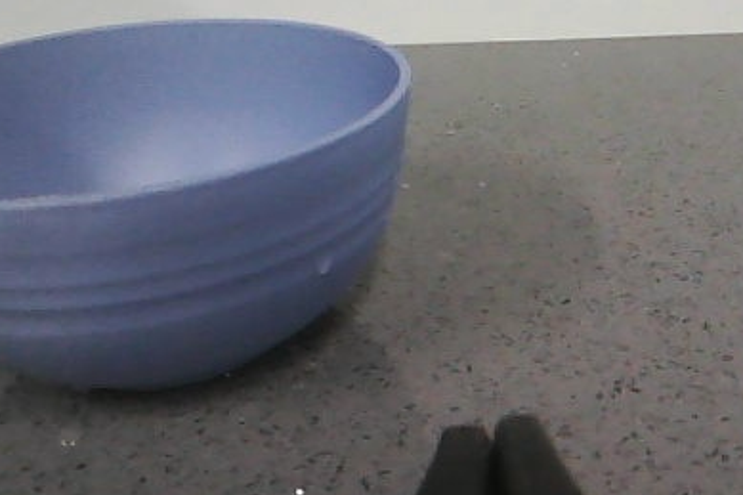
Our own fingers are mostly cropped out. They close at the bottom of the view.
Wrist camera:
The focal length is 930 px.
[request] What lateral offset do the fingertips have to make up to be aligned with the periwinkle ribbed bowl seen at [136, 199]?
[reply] Left 0.072 meters.
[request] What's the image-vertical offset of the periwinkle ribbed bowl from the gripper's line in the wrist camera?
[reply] Up 0.012 meters.
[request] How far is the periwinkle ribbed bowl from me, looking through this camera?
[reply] Roughly 0.189 meters.
